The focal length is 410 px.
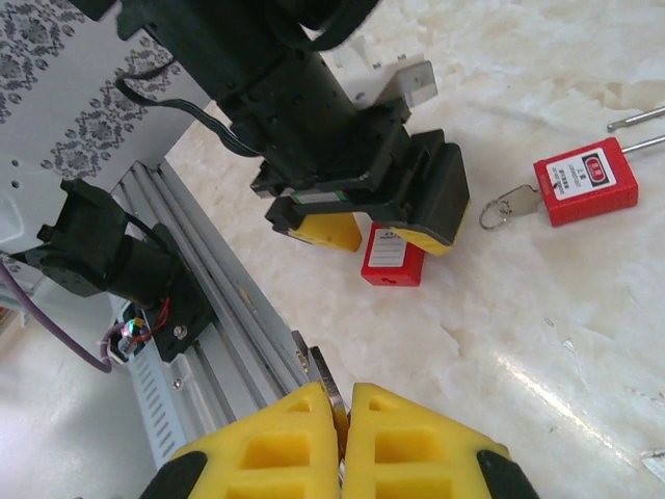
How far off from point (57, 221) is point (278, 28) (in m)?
0.277

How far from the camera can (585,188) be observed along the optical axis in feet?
0.754

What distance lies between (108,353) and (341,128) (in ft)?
1.326

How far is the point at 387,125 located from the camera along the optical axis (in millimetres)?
203

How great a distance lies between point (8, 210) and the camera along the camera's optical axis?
1.017 feet

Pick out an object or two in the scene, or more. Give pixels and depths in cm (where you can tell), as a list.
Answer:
- padlock [394, 258]: 28.2 cm
- key ring [499, 206]

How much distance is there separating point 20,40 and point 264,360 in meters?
0.547

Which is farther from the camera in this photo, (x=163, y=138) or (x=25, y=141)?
(x=163, y=138)

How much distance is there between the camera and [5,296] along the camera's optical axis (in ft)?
1.856

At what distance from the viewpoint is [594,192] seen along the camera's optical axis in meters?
0.226

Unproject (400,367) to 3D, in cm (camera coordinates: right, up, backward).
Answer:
(4.4, -7.4, -26.7)

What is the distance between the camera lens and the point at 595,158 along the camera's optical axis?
234mm

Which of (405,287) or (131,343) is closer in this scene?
(405,287)

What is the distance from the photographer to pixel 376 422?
7.3cm

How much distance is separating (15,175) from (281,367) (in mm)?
258

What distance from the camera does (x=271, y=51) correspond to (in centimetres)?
17.4

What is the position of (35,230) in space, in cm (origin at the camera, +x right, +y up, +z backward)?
(-23.4, 1.9, -31.9)

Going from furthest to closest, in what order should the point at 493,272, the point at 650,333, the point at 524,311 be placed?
the point at 493,272 → the point at 524,311 → the point at 650,333
